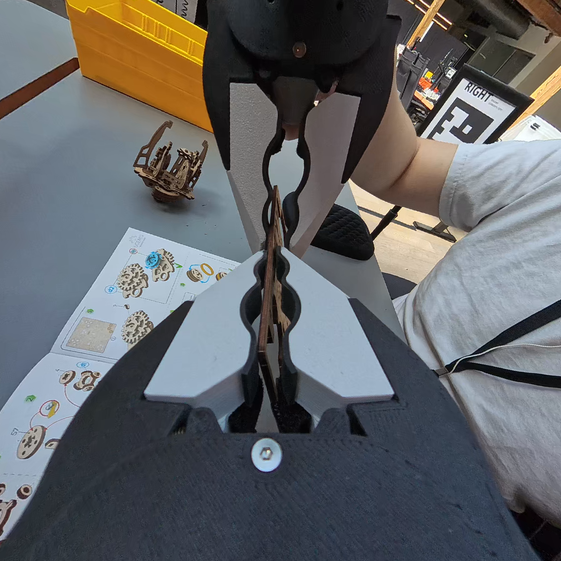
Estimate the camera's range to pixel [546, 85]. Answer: 3.55 m
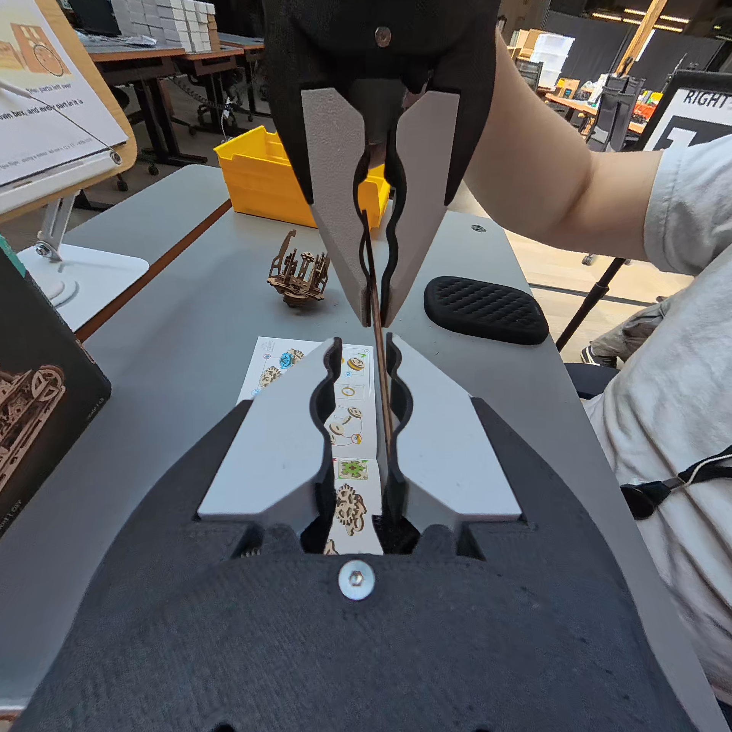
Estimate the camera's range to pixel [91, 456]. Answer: 0.26 m
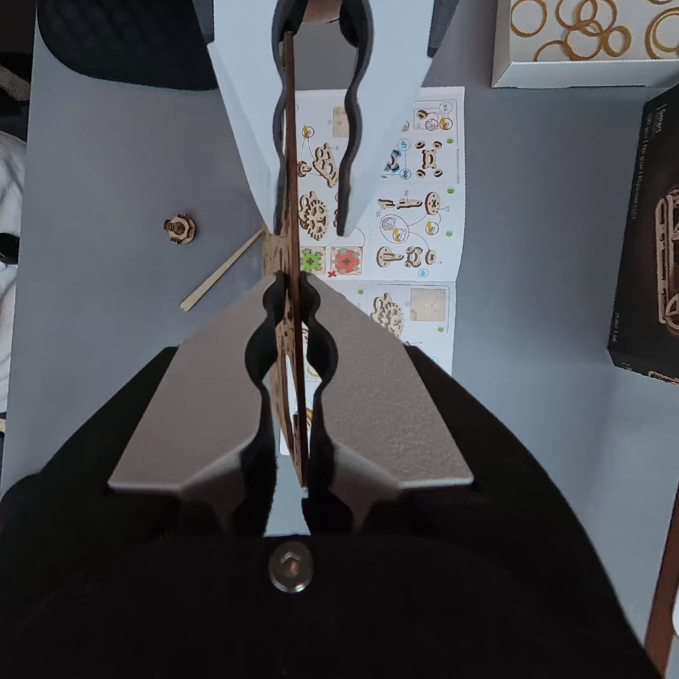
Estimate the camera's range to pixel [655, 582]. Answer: 0.35 m
